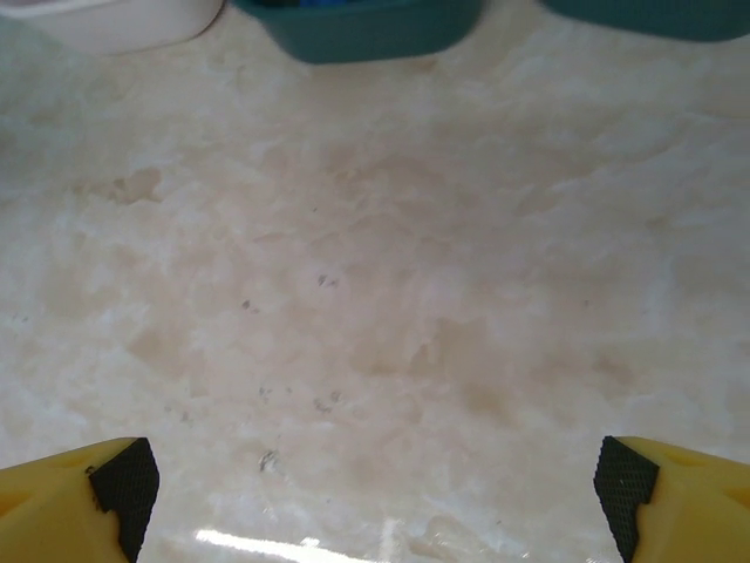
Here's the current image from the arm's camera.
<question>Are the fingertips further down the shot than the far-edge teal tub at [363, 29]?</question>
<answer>yes</answer>
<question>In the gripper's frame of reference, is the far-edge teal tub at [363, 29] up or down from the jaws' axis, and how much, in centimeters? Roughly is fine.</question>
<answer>9 centimeters up</answer>
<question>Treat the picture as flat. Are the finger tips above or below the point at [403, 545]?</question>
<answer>above</answer>
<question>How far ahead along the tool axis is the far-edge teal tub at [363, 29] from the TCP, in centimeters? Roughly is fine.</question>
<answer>about 24 centimeters</answer>
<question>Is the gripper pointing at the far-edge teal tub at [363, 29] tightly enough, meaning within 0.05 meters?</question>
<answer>no</answer>
